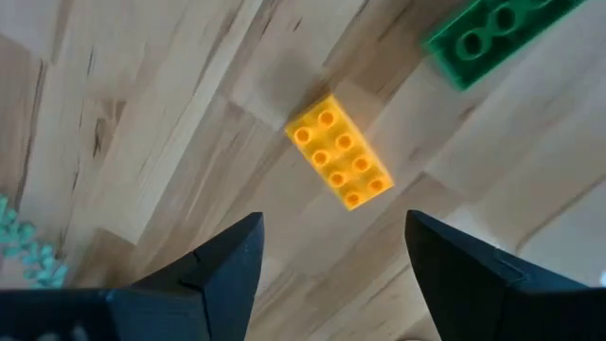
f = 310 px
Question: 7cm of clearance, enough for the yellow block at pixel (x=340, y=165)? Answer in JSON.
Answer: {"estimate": true}

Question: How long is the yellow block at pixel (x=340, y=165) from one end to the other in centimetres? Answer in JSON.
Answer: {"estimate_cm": 6.4}

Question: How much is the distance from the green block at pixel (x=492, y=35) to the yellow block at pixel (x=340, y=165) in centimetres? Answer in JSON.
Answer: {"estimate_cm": 9.8}

